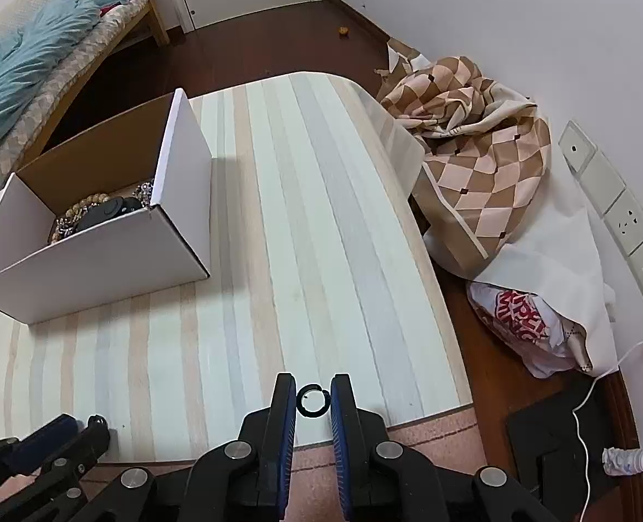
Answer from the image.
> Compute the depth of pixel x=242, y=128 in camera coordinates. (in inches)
11.1 in.
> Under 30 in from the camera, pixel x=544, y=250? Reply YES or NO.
YES.
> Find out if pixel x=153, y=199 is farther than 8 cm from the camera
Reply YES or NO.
YES.
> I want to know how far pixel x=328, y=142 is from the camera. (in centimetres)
25.7 cm.
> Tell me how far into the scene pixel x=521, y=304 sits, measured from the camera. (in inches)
17.4 in.
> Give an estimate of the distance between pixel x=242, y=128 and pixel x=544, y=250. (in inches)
20.0 in.
